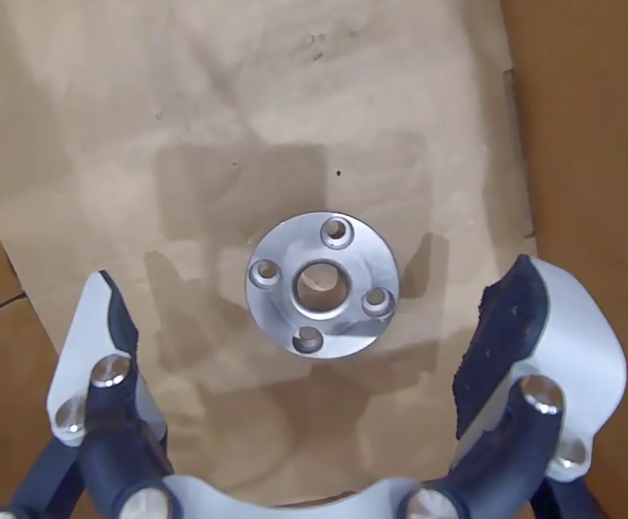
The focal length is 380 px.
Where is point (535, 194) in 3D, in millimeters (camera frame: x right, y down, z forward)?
(84, -25, 145)

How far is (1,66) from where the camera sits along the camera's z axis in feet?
0.45

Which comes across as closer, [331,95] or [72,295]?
[331,95]

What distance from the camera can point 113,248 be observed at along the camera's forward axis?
6.17 inches

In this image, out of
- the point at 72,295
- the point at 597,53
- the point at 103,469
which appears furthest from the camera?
the point at 72,295

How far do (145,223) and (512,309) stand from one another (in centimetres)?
13.5

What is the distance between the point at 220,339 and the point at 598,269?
145 mm

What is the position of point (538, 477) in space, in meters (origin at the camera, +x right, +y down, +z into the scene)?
(0.035, 0.035, 0.059)

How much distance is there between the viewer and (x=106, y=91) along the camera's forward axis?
139 mm

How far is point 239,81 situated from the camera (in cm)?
13.8

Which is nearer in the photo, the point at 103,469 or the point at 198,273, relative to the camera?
the point at 103,469

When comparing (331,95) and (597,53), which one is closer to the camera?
(597,53)

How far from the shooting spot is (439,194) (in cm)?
14.8

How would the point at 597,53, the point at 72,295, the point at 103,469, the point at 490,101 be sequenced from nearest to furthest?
the point at 103,469
the point at 597,53
the point at 490,101
the point at 72,295

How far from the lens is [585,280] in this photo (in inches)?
5.08

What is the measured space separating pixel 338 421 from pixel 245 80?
152 mm

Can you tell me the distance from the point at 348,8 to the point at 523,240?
0.362 ft

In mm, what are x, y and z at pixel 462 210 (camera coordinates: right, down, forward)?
(57, -19, 150)

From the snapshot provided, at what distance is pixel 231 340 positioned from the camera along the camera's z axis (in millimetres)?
168

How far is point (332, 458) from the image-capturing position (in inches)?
7.29

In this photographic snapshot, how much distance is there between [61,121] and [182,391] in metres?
0.13

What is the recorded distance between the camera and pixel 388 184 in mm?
147

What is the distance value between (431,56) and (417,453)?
0.17m
